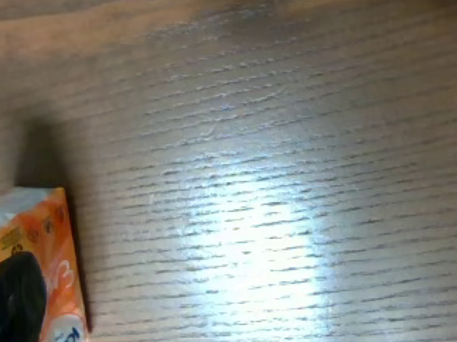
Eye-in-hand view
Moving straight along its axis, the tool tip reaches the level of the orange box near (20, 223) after 0.05 m.
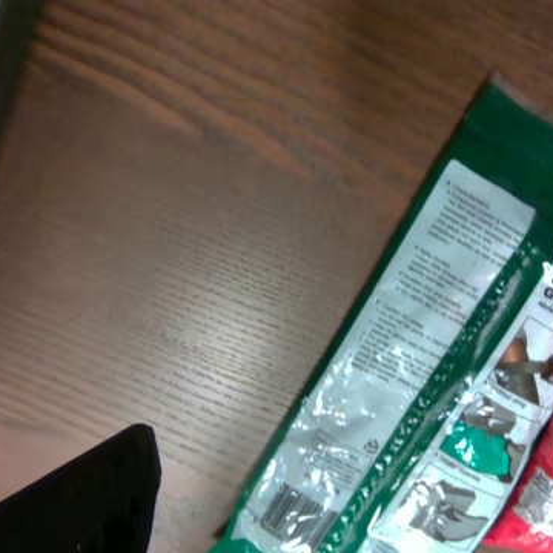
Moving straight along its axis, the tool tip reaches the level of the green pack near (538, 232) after 0.17 m.
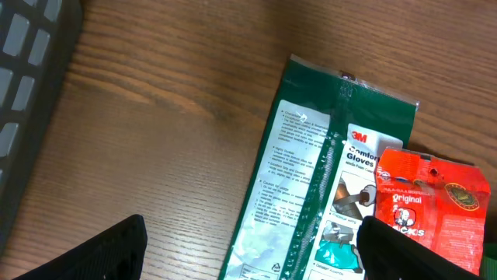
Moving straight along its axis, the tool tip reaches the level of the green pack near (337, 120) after 0.16 m.
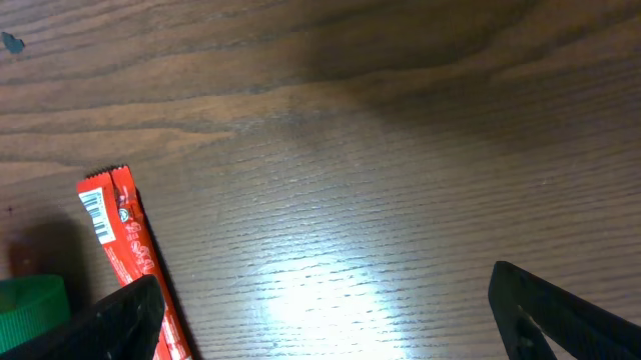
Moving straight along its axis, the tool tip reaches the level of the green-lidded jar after 0.06 m.
